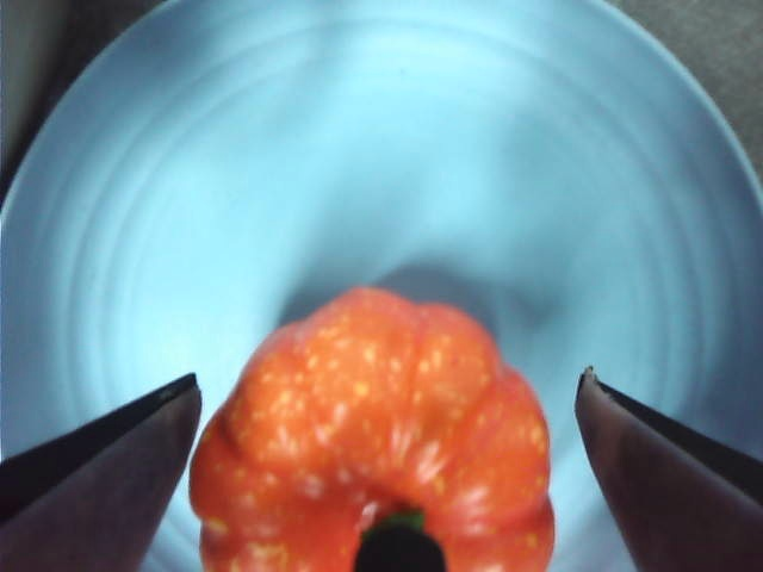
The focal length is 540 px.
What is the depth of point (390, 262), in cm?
15.8
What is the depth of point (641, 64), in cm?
13.1
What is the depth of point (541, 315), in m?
0.156
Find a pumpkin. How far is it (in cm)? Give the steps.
Location: (376, 429)
Endpoints: (206, 430), (546, 430)
Size in the image = 546 − 206 = 340 px
Real size ≈ 7.0 cm
Depth = focal length × real size ÷ size in the image = 540 × 7.0 ÷ 340 = 11.1 cm
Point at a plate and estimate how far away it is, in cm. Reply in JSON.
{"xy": [357, 143], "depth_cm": 15.7}
